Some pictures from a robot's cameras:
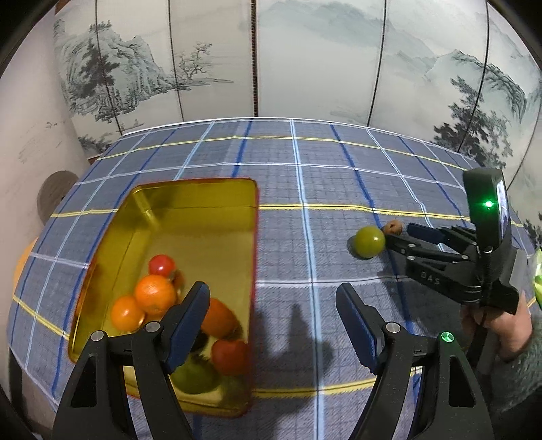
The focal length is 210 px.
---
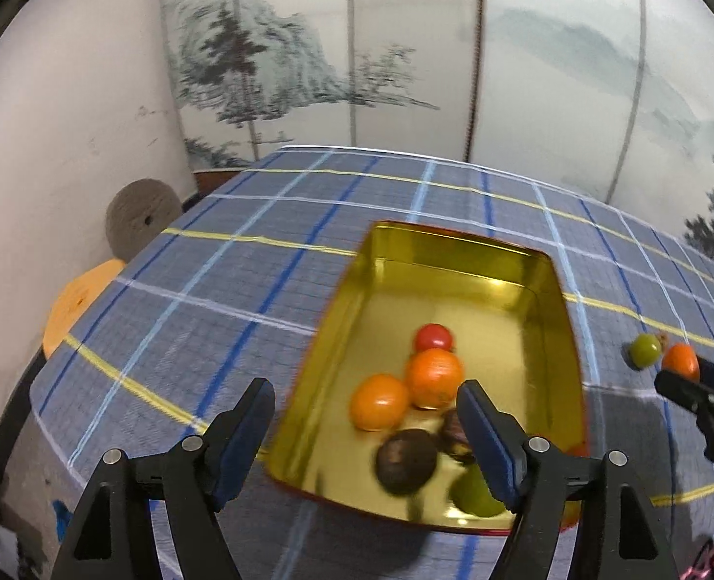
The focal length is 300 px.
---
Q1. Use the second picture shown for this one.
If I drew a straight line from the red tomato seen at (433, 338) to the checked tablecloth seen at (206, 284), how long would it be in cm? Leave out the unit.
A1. 23.8

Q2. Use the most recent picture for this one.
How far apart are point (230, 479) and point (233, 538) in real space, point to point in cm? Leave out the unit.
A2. 12.9

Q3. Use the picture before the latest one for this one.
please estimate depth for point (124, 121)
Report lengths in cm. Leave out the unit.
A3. 95.4

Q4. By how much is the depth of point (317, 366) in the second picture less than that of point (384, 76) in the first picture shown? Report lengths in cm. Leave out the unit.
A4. 39.2

